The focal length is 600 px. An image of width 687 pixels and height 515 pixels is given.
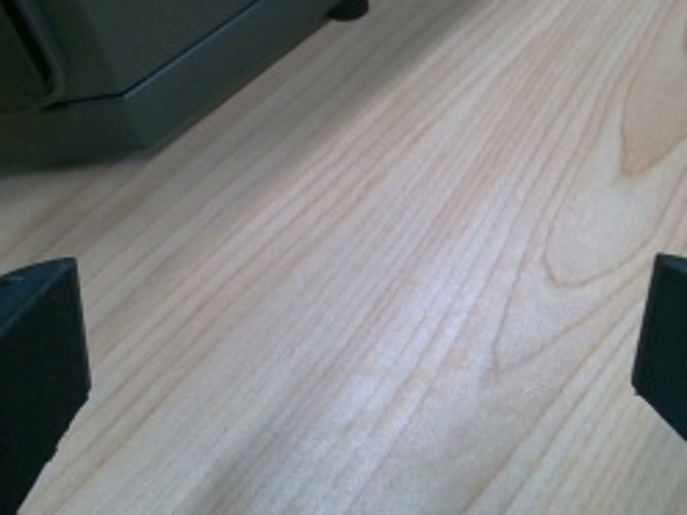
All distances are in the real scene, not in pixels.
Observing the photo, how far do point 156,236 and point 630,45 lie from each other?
0.179 meters

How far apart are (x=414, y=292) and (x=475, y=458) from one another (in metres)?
0.044

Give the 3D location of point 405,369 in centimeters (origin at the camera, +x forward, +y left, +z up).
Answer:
(14.0, -1.4, -2.6)

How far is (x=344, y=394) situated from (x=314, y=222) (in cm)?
5.6

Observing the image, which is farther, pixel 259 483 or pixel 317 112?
pixel 317 112

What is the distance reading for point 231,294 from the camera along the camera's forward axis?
159mm

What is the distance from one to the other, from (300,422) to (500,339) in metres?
0.050

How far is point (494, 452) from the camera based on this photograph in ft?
0.414

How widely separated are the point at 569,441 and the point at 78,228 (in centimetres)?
14.6

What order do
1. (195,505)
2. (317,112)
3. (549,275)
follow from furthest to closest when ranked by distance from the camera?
(317,112) → (549,275) → (195,505)

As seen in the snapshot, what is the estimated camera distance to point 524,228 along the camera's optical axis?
0.167m

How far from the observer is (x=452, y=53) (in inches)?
8.99

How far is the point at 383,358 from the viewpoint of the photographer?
0.143 meters

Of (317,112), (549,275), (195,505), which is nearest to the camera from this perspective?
(195,505)

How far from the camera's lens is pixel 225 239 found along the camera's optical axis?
0.172 meters

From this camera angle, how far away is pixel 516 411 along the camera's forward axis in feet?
0.432

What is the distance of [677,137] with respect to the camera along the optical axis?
187 millimetres

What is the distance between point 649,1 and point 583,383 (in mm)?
179

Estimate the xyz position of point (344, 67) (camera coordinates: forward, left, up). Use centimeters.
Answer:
(22.8, 0.0, 7.2)

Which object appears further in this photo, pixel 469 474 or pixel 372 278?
pixel 372 278

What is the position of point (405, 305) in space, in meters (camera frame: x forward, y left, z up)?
(0.152, -0.015, -0.012)

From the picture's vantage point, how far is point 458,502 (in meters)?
0.120
